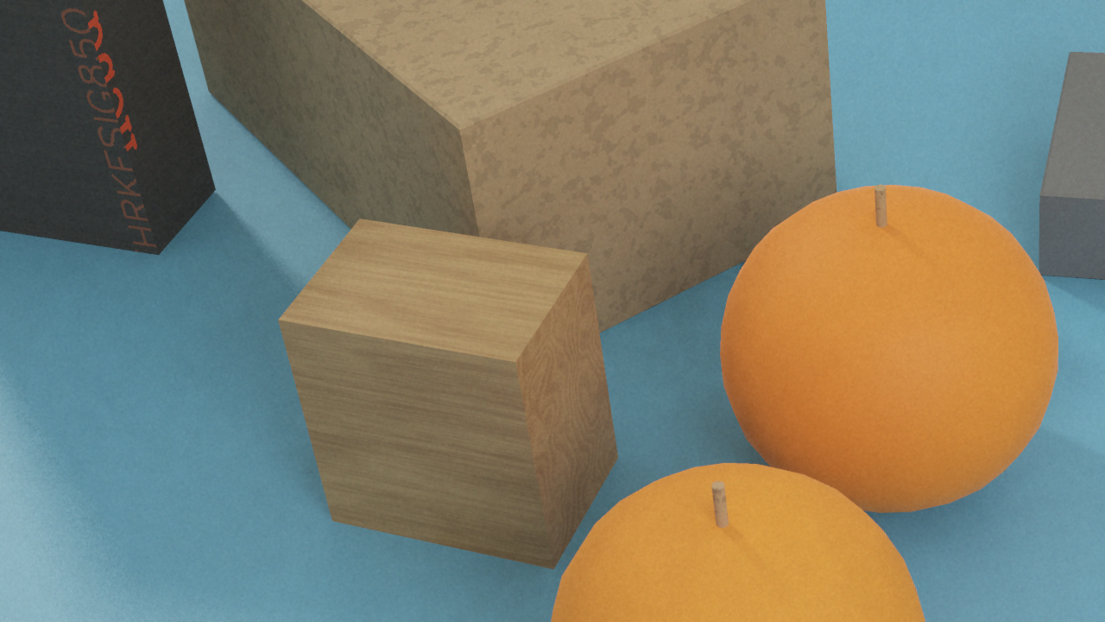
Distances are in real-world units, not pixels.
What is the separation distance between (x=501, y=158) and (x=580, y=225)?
0.036 metres

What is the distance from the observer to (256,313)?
0.609 meters

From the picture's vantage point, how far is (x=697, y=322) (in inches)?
22.75

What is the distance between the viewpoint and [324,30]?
1.895ft

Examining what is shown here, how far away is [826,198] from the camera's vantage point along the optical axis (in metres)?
0.500

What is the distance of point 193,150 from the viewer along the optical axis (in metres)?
0.647

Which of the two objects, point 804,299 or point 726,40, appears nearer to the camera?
point 804,299

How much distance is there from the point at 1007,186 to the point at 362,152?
18.7cm

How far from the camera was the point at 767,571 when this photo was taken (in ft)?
1.319

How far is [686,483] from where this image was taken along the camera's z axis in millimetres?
425

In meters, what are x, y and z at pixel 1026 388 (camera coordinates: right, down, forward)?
(0.107, 0.017, 0.473)

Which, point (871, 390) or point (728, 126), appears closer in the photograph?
point (871, 390)

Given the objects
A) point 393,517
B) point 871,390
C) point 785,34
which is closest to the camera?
point 871,390

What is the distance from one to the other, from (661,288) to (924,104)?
12.1 centimetres

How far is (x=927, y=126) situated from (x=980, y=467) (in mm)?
186

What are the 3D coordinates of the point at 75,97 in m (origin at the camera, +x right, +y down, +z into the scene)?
(-0.139, -0.062, 0.609)

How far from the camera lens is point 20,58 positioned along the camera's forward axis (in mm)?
608
